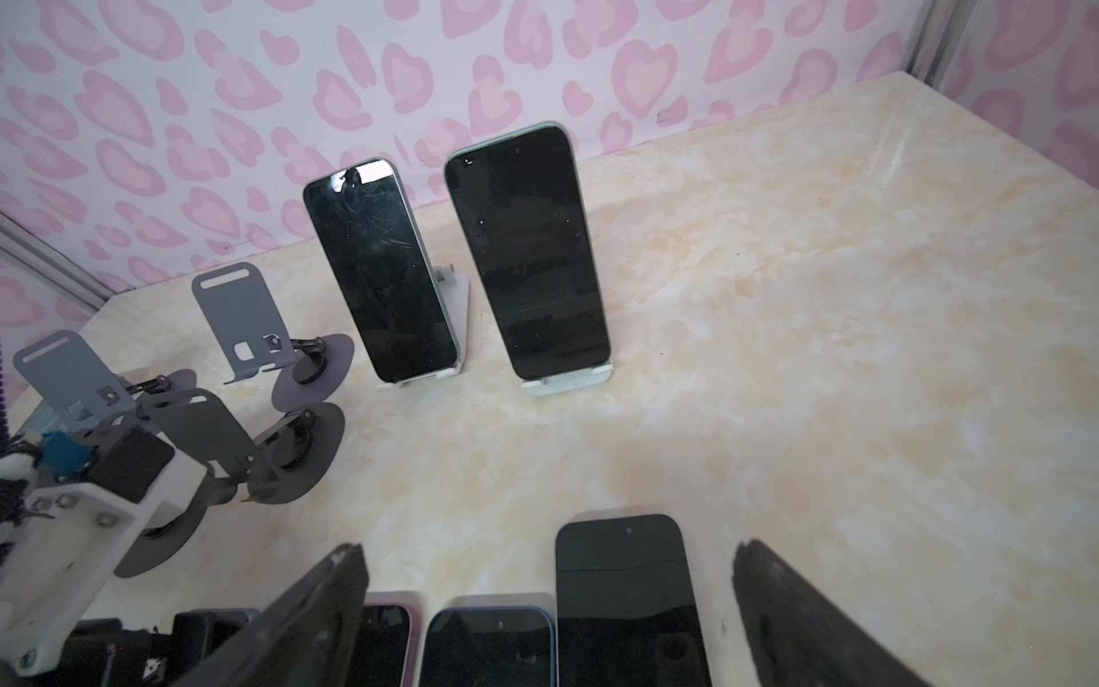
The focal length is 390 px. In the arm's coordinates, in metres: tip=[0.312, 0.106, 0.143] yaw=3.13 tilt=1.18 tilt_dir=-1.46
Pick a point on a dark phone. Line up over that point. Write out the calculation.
Dark phone: at (627, 609)
Spot straight below the gripper: (617, 631)
Gap right in the image ≈ 0.006 m
Gap up in the image ≈ 0.008 m
Image right, in the arm's axes = (cos(yaw), sin(yaw)) = (cos(3.13), sin(3.13)) = (-1.000, 0.012)
Image up, in the arm's axes = (-sin(yaw), cos(yaw)) = (-0.012, -1.000)
Move = gap right × image right + gap up × image up = 0.006 × (-1.000, 0.012) + 0.008 × (-0.012, -1.000) = (-0.006, -0.008) m
Target = tip + move = (0.312, 0.106) + (-0.006, -0.008) = (0.306, 0.098) m
Distance to move = √((-0.006)² + (-0.008)²) = 0.010 m
Lined up to begin with (within 0.02 m)? 0.010 < 0.02, so yes
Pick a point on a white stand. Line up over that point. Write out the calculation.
White stand: at (593, 375)
Spot straight below the gripper: (617, 631)
Gap right in the image ≈ -0.002 m
Gap up in the image ≈ 0.140 m
Image right, in the arm's axes = (cos(yaw), sin(yaw)) = (cos(3.13), sin(3.13)) = (-1.000, 0.012)
Image up, in the arm's axes = (-sin(yaw), cos(yaw)) = (-0.012, -1.000)
Move = gap right × image right + gap up × image up = -0.002 × (-1.000, 0.012) + 0.140 × (-0.012, -1.000) = (0.000, -0.140) m
Target = tip + move = (0.312, 0.106) + (0.000, -0.140) = (0.312, -0.034) m
Distance to move = √(0.000² + (-0.140)²) = 0.140 m
Lined up to begin with (within 0.02 m)? 0.140 ≥ 0.02, so no
